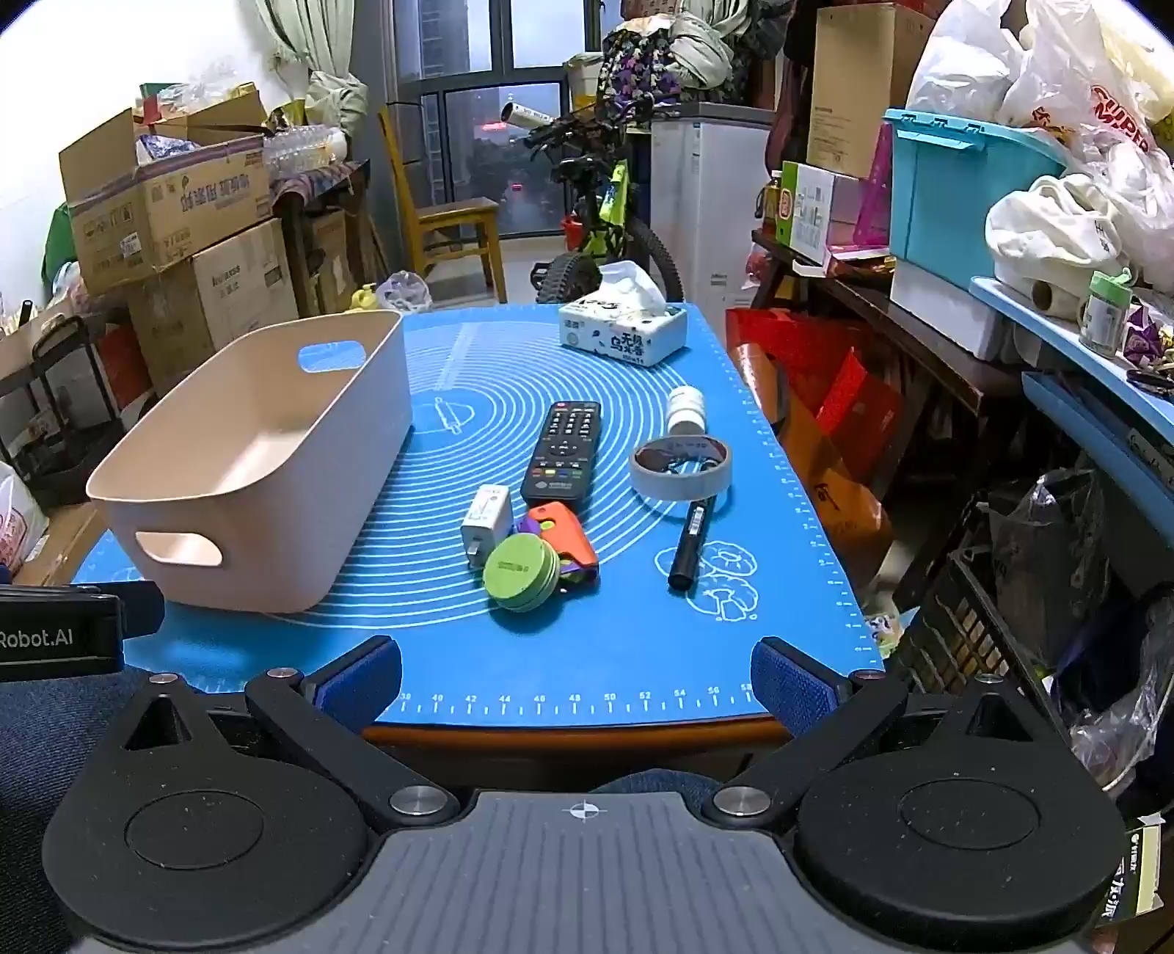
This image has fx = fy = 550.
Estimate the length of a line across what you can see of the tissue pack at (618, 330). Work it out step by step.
Physical span ≈ 15.6 cm
Edge pixels: (559, 323), (685, 339)
Span in pixels = √((685 - 559)² + (339 - 323)²) = 127 px
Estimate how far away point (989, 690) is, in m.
0.073
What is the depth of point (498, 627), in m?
0.334
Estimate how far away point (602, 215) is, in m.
1.155
